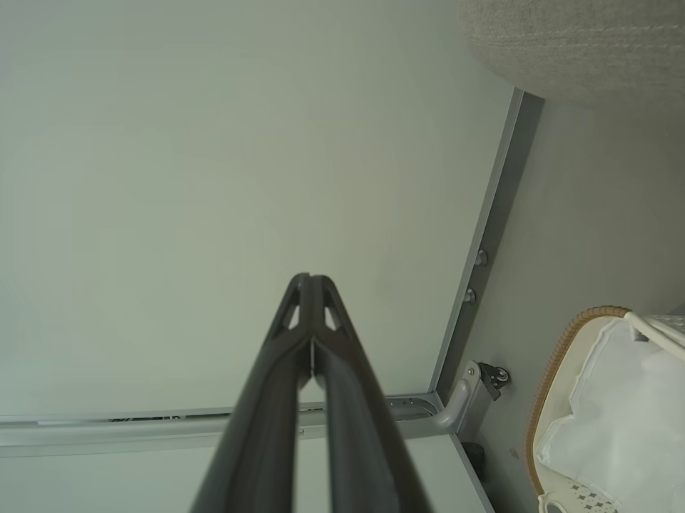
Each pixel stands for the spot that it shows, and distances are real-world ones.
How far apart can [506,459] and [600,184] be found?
58.7cm

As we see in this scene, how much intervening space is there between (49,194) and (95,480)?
594 mm

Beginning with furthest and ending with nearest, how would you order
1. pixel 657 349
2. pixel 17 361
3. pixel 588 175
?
1. pixel 17 361
2. pixel 588 175
3. pixel 657 349

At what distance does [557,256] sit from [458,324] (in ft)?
1.209

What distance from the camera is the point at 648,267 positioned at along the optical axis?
49.2cm

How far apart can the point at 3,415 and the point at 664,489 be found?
126.2 centimetres

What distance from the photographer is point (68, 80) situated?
0.478 meters

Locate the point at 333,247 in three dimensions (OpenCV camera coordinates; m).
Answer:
(-0.019, -0.017, 0.704)

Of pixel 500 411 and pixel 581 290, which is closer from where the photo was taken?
pixel 581 290

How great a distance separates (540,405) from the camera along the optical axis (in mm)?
483

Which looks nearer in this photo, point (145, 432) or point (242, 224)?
point (242, 224)

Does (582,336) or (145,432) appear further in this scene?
(145,432)

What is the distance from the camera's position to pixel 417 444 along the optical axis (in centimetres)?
81.0

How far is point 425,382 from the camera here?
0.947 m

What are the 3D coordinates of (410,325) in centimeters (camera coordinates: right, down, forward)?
(15.7, 16.3, 84.2)

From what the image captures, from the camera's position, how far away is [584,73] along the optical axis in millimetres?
222

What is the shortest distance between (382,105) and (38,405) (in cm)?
103.3

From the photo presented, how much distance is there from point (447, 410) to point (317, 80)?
2.431ft

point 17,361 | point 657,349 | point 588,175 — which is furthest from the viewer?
point 17,361

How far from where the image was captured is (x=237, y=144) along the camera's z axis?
57.7 centimetres

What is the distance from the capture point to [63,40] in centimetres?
45.4

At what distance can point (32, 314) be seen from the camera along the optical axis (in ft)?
2.099

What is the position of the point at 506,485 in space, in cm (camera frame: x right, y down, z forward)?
(34.9, 49.0, 77.6)
